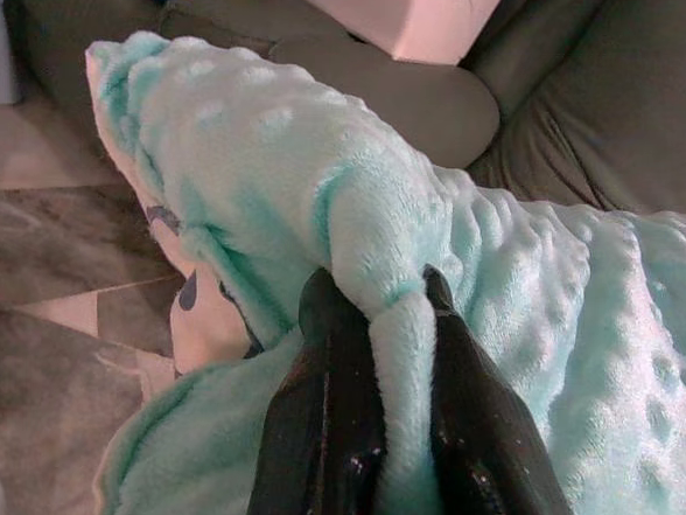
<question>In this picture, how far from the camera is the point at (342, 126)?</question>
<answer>3.9 in</answer>
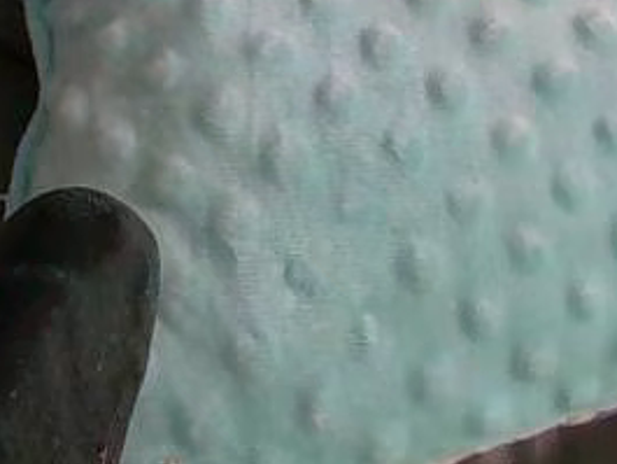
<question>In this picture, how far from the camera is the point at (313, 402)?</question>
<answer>8.0 in</answer>
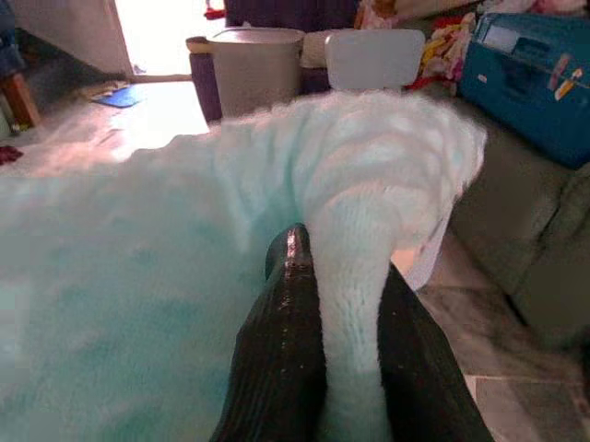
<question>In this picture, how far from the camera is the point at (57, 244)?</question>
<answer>4.7 in</answer>
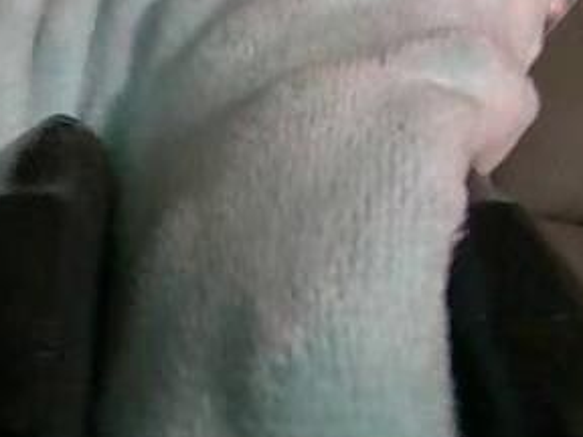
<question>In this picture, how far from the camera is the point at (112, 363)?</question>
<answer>2.8 in</answer>
